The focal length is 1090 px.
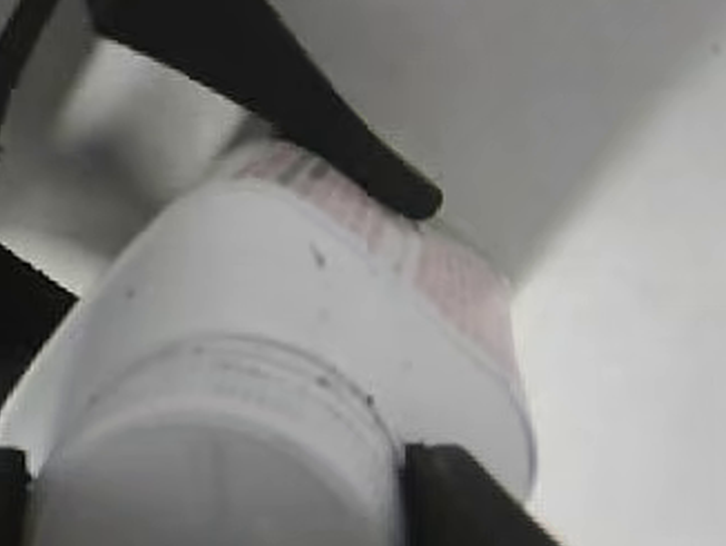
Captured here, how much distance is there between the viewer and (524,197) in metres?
0.212

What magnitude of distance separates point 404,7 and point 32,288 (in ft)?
0.276

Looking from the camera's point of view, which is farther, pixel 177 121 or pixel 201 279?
pixel 177 121

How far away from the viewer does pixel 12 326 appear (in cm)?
16.5

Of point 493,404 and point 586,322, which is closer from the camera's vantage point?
point 493,404

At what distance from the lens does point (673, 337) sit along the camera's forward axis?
21.8cm

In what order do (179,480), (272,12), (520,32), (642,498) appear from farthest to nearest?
(642,498), (520,32), (272,12), (179,480)

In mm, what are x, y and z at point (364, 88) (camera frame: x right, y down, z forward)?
(0, -35, 208)

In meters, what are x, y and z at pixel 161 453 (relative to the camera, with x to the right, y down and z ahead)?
(-0.017, 0.015, 0.092)

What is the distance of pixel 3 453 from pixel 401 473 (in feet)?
0.136

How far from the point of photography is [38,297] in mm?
180

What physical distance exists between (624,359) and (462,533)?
5.10 inches

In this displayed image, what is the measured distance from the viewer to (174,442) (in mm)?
92

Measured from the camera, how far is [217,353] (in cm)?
10.3

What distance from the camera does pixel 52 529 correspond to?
95 mm

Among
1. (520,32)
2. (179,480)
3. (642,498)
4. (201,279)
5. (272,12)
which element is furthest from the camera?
(642,498)

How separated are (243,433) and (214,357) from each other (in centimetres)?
1.2

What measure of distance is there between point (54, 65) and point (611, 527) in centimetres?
14.7

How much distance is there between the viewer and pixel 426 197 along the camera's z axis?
0.182 meters

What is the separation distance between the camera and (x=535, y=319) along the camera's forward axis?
8.66 inches

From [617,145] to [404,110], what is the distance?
0.128ft

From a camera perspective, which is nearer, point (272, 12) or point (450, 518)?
point (450, 518)

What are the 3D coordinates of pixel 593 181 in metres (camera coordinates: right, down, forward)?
(0.042, -0.017, 0.210)
